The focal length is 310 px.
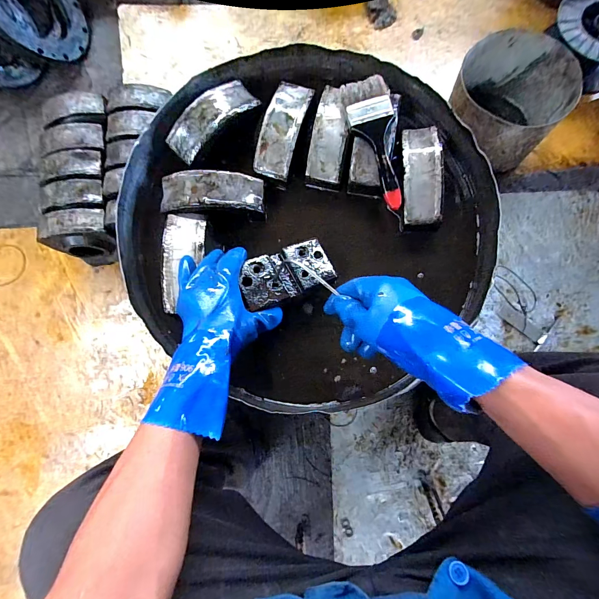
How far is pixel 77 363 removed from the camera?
89.4 cm

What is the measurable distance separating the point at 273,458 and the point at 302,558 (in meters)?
0.419

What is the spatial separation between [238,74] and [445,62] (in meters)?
0.739

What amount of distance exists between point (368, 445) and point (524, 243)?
70.7cm

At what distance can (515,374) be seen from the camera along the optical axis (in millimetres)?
252

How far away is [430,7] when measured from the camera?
0.984 m

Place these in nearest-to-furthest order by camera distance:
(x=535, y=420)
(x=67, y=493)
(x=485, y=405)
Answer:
(x=535, y=420) < (x=485, y=405) < (x=67, y=493)

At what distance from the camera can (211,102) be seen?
51.5 centimetres

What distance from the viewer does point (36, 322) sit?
0.922 metres

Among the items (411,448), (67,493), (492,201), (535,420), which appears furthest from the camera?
(411,448)

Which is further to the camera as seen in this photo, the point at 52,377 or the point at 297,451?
the point at 52,377

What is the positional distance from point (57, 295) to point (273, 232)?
0.733 m

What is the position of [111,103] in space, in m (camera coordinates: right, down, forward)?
(-0.447, -0.467, 0.818)

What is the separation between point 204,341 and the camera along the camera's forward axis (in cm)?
37.1

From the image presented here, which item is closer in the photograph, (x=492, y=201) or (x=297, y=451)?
(x=492, y=201)

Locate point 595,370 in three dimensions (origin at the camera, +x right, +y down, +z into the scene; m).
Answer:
(0.335, 0.080, 0.320)

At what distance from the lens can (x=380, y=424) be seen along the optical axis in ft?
2.503

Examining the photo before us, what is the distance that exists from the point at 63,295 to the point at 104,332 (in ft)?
0.500

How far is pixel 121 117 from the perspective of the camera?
0.800 metres

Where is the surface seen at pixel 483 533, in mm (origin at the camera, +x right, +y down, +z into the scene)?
(221, 279, 336)

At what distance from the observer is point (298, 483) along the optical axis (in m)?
0.763

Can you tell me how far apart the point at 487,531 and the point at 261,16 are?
1355 millimetres

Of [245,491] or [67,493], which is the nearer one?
[67,493]
